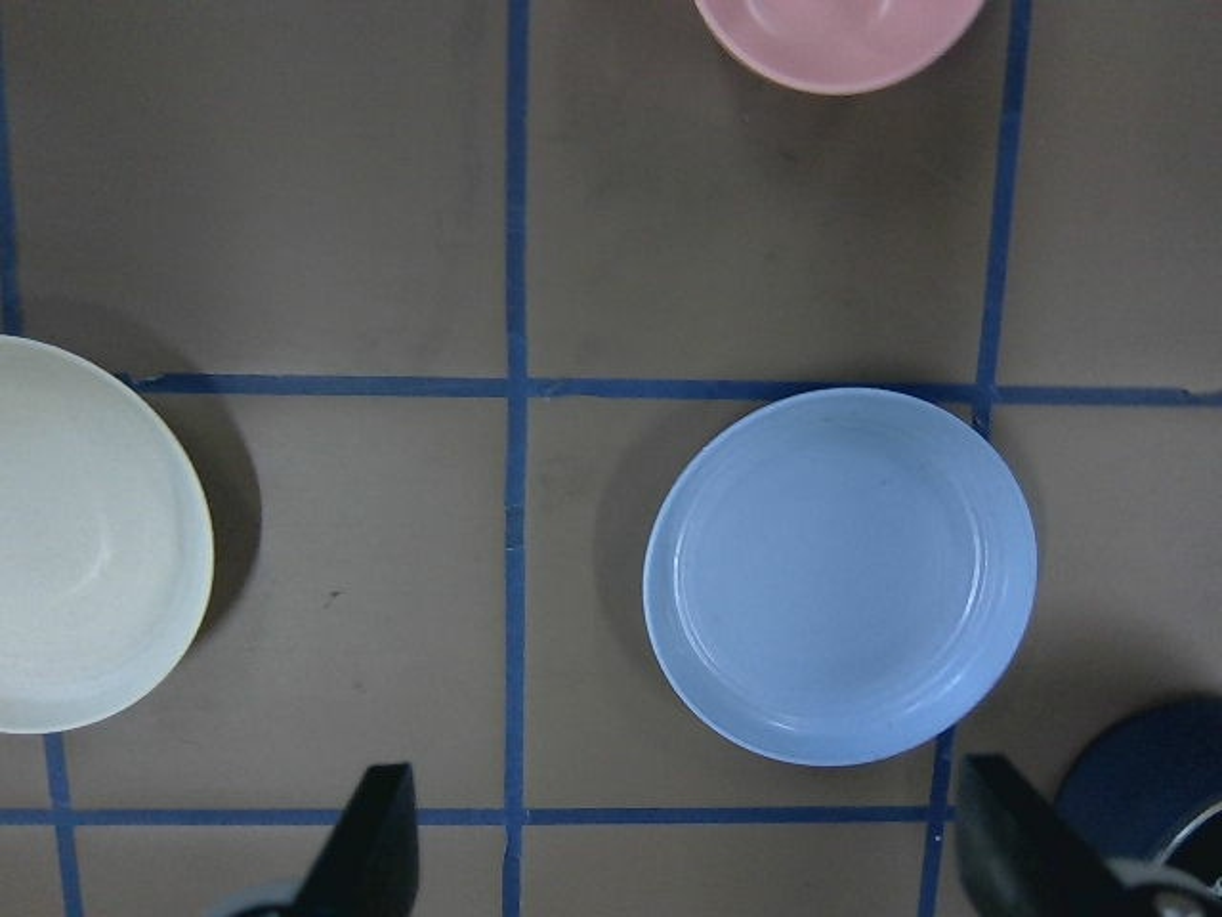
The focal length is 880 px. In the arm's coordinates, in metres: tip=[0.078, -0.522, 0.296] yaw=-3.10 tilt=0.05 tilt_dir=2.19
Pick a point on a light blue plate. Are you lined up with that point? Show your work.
Light blue plate: pixel (842, 554)
Where the gripper would land: (624, 493)
Gap right in the picture ≈ 0.115 m
Gap up in the picture ≈ -0.035 m
Picture right, in the arm's axes = (cos(yaw), sin(yaw)) = (cos(-3.10), sin(-3.10)) = (-0.999, -0.042)
Picture up, in the arm's axes = (-sin(yaw), cos(yaw)) = (0.042, -0.999)
Move = gap right · picture right + gap up · picture up = 0.115 · (-0.999, -0.042) + (-0.035) · (0.042, -0.999) = (-0.116, 0.030) m
New position = tip + move = (0.078, -0.522) + (-0.116, 0.030) = (-0.038, -0.492) m
Distance to move = √((-0.116)² + 0.030²) = 0.120 m
Lined up (within 0.02 m)? 0.120 ≥ 0.02, so no
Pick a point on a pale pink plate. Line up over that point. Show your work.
Pale pink plate: pixel (812, 46)
Where the gripper would land: (624, 493)
Gap right in the picture ≈ 0.089 m
Gap up in the picture ≈ 0.212 m
Picture right, in the arm's axes = (cos(yaw), sin(yaw)) = (cos(-3.10), sin(-3.10)) = (-0.999, -0.042)
Picture up, in the arm's axes = (-sin(yaw), cos(yaw)) = (0.042, -0.999)
Move = gap right · picture right + gap up · picture up = 0.089 · (-0.999, -0.042) + 0.212 · (0.042, -0.999) = (-0.080, -0.216) m
New position = tip + move = (0.078, -0.522) + (-0.080, -0.216) = (-0.002, -0.738) m
Distance to move = √((-0.080)² + (-0.216)²) = 0.230 m
Lined up already (within 0.02 m)? 0.230 ≥ 0.02, so no
